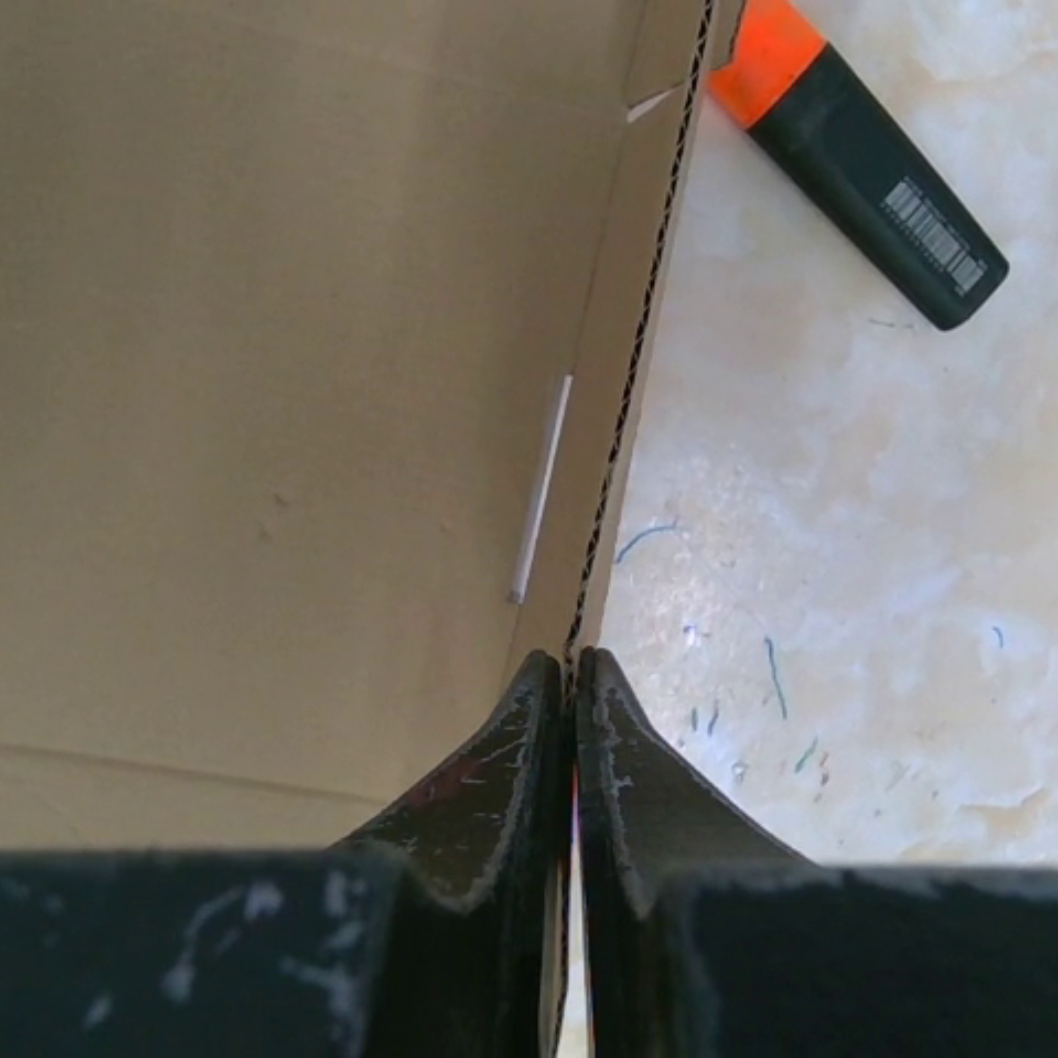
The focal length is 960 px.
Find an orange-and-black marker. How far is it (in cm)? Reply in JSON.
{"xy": [794, 98], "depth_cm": 21.9}
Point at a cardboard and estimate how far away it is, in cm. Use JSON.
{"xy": [153, 276], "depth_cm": 22.2}
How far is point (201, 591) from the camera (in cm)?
23.6
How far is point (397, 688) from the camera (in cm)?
24.8
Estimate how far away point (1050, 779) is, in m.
0.28
